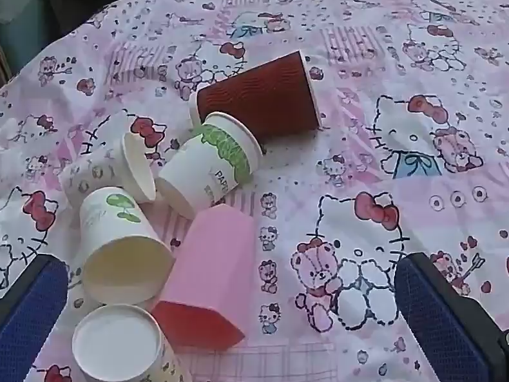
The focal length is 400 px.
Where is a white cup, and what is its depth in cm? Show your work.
Pixel: (220, 156)
Endpoints: (173, 208), (246, 127)
Apparent size = sqrt((246 - 173)**2 + (208 - 127)**2) = 109 px
Real size ~ 9.6 cm
Depth = focal length * real size / apparent size = 400 * 9.6 / 109 = 35.2 cm
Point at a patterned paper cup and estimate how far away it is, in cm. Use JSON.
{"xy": [134, 374], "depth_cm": 18.1}
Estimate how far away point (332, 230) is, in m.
0.327
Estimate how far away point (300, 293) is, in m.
0.281
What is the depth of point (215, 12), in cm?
75.9
